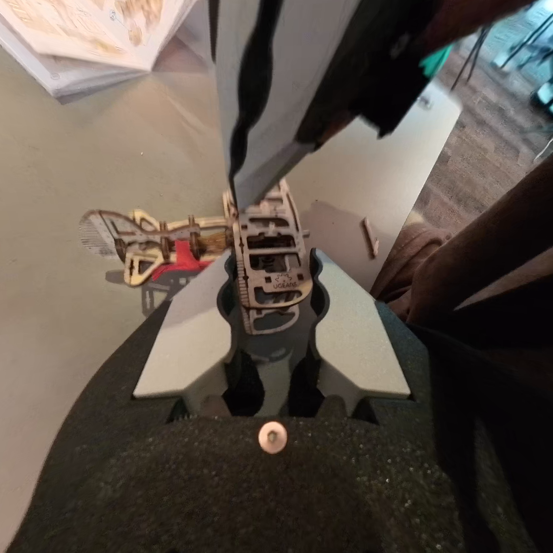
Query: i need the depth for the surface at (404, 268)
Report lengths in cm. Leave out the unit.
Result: 26.0
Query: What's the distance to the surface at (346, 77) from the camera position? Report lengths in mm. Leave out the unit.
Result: 69
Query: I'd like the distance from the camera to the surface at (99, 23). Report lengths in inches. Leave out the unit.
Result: 8.9
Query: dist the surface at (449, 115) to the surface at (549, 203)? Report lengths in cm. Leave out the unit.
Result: 35.5
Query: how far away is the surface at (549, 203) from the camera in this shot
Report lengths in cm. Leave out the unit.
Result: 13.4
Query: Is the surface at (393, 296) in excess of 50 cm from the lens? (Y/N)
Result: N.
